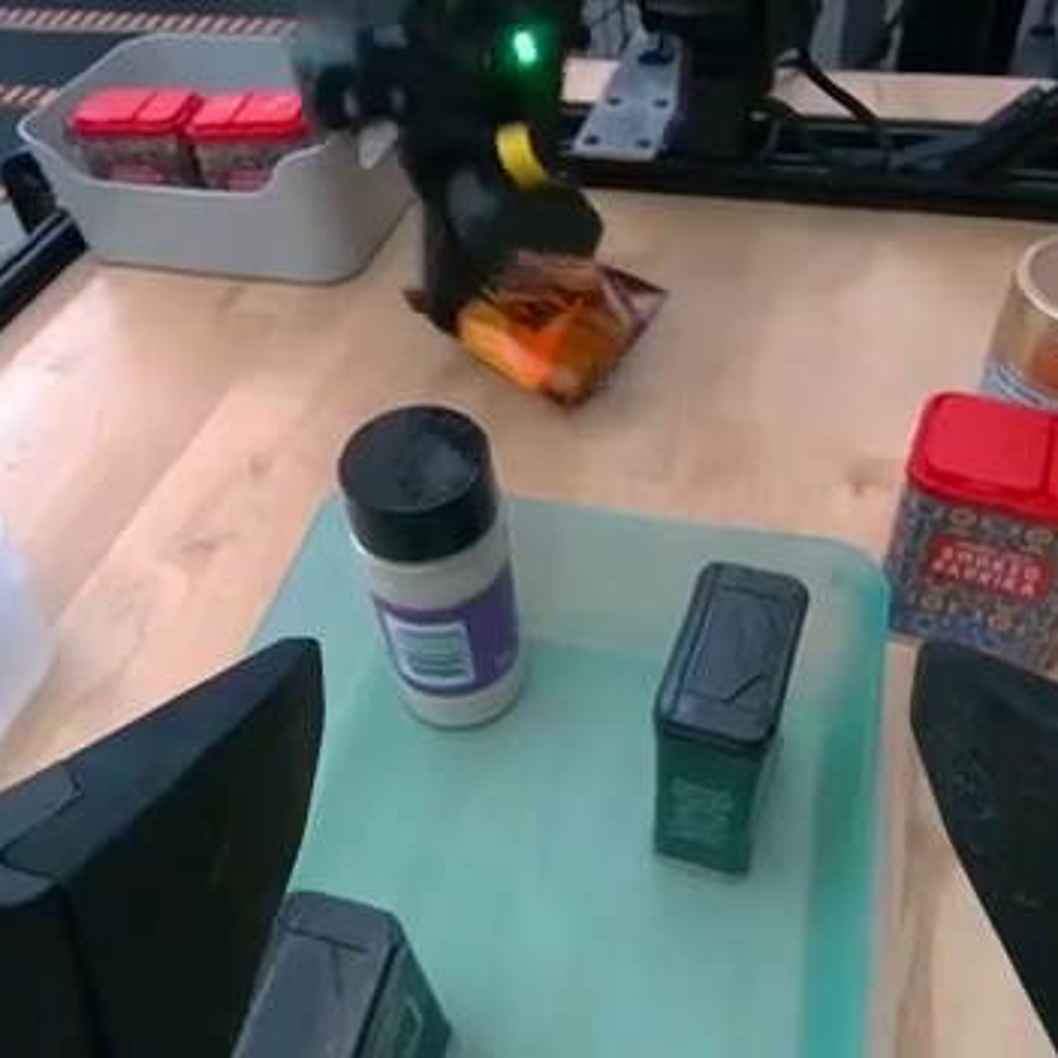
will need to grip the dark-lidded jar at (414, 462), how wide is it
Report lengths in inches. Answer: The dark-lidded jar at (414, 462) measures 1.7 inches across.
the depth at the dark-lidded jar at (414, 462)? Report lengths in inches. Answer: Along the camera's viewing axis, the dark-lidded jar at (414, 462) is 10.9 inches out.
